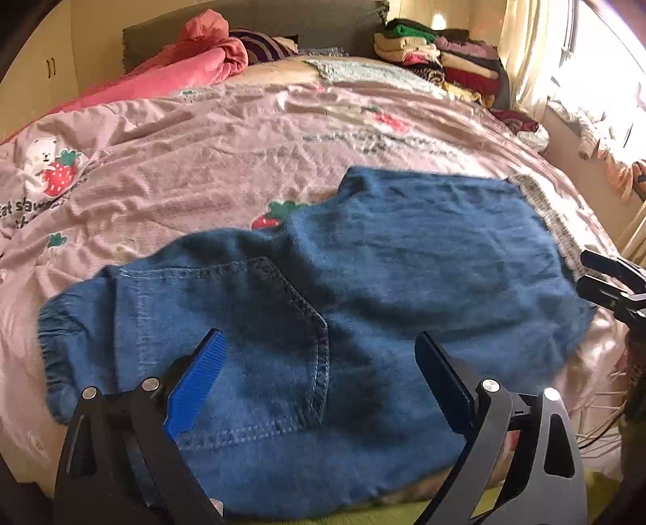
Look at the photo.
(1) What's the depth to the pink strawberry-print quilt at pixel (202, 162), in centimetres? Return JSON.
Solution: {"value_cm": 23.9}
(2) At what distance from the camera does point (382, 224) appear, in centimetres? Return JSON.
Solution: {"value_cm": 17.3}
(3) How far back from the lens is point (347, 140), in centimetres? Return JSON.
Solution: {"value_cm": 27.8}
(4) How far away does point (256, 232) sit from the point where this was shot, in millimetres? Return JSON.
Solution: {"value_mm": 148}
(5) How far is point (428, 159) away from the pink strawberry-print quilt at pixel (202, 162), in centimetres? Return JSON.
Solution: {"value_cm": 27.2}
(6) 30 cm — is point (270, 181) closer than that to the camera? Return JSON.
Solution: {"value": true}
